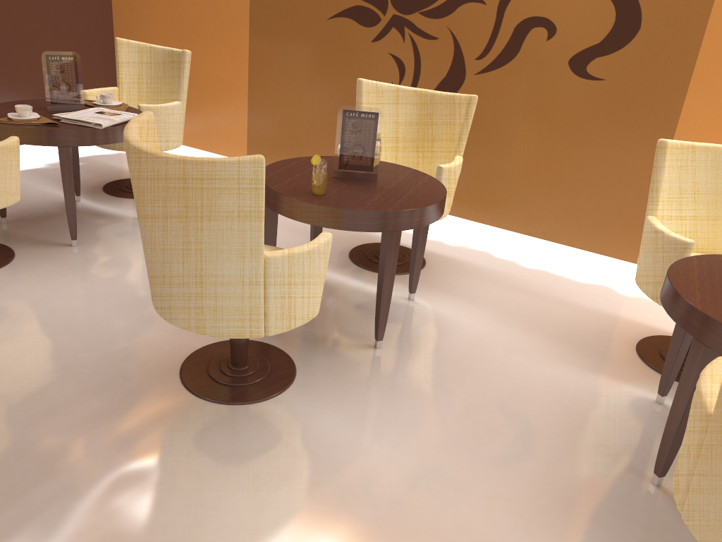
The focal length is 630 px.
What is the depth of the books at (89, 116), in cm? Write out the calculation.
Edges: (52, 115), (137, 115)
Real size ≈ 48.4 cm
Size in the image = 137 − 52 = 85 px
Distance = focal length × real size / size in the image = 630 × 48.4 / 85 = 358.7 cm
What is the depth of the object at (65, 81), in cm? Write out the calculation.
Edges: (60, 51), (64, 111)
Real size ≈ 34.9 cm
Size in the image = √((64 − 60)² + (111 − 51)²) = 60 px
Distance = focal length × real size / size in the image = 630 × 34.9 / 60 = 366.4 cm
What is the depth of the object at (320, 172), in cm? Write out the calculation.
Edges: (318, 155), (319, 194)
Real size ≈ 16.8 cm
Size in the image = √((319 − 318)² + (194 − 155)²) = 39 px
Distance = focal length × real size / size in the image = 630 × 16.8 / 39 = 271.4 cm
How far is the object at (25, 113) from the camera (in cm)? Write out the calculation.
Edges: (7, 115), (39, 115)
Real size ≈ 17.4 cm
Size in the image = 39 − 7 = 32 px
Distance = focal length × real size / size in the image = 630 × 17.4 / 32 = 342.6 cm
